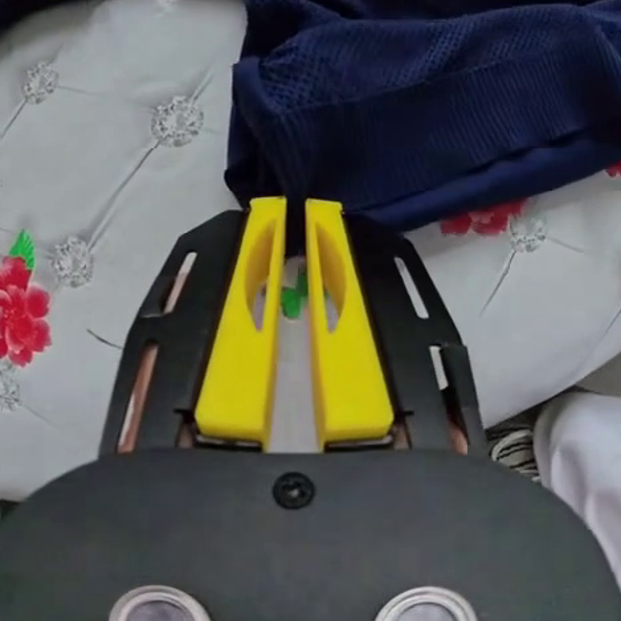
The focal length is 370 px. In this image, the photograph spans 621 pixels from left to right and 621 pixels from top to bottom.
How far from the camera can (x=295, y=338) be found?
22.6 cm

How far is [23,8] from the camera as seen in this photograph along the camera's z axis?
17.1 cm

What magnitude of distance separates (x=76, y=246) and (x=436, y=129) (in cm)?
24.5

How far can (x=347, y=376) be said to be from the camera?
77 millimetres

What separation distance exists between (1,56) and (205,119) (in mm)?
202

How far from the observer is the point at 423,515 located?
0.054 meters

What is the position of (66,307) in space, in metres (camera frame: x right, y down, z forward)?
(-0.167, 0.007, 0.228)

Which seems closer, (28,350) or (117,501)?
(117,501)

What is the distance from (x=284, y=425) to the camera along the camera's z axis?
0.788 feet

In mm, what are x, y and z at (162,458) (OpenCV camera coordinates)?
(-24, 25, 58)

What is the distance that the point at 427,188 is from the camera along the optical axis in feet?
0.671

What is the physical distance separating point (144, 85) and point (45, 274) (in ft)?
0.495

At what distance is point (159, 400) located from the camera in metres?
0.070

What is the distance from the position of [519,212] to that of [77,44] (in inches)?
13.43

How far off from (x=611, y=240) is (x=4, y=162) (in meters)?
0.464

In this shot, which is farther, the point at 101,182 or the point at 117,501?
the point at 101,182

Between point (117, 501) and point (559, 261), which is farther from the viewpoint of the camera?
point (559, 261)

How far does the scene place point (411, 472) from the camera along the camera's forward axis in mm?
58

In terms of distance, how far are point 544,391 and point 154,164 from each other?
314mm

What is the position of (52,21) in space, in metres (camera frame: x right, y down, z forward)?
(-0.207, -0.207, 0.184)

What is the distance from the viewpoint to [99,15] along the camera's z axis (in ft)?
0.611
